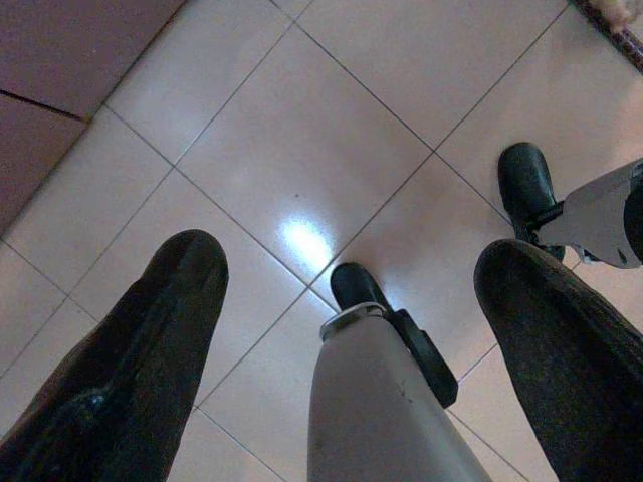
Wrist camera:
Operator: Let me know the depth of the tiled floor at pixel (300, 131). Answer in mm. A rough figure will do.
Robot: 631
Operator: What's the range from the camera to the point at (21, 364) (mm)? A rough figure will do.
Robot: 712
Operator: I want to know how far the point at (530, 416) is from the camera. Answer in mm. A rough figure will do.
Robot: 82
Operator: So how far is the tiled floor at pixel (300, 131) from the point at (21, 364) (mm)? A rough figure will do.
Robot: 637
